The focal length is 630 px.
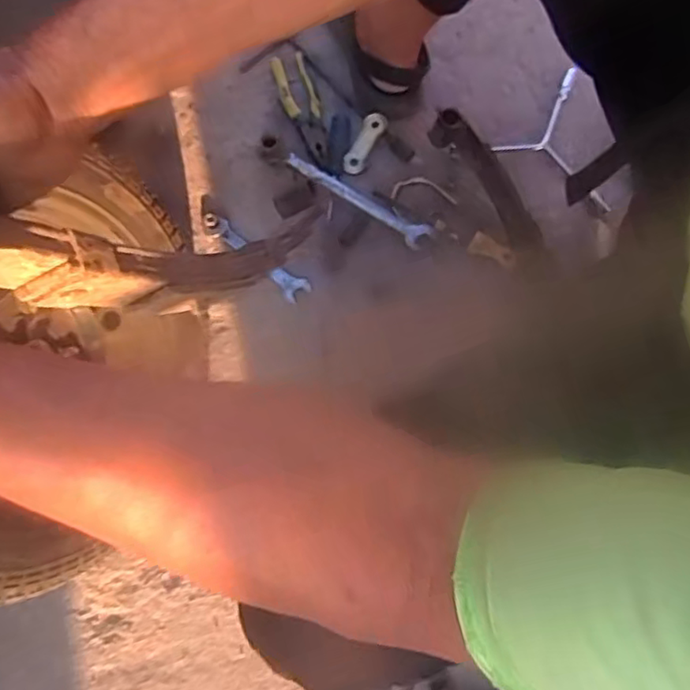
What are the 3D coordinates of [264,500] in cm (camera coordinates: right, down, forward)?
(-2.9, 5.6, 22.9)

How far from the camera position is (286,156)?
901mm

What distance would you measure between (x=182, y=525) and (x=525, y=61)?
98.9 centimetres

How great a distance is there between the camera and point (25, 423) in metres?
0.213

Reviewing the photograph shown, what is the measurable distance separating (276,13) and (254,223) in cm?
58.1

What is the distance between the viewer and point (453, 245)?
33.23 inches

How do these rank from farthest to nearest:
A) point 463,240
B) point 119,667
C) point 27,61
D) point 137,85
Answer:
point 463,240
point 119,667
point 137,85
point 27,61

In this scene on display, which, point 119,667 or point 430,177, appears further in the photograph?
point 430,177

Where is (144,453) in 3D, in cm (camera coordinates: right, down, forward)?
(-7.1, 3.8, 22.3)

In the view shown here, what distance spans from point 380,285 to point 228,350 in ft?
0.706

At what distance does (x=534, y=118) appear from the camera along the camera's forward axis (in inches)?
37.11

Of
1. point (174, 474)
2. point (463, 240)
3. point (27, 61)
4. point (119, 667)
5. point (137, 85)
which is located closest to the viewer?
point (174, 474)

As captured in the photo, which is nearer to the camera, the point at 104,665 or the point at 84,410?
the point at 84,410

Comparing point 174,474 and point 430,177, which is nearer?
point 174,474

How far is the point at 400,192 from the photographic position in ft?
2.920

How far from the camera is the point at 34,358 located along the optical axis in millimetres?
234

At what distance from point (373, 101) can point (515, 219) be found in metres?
0.268

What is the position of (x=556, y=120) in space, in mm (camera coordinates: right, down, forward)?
(310, -328, 925)

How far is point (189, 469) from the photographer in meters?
0.226

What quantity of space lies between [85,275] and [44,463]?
160mm

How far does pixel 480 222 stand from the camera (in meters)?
0.853

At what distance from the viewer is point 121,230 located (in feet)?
2.179

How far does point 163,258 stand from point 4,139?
143 mm
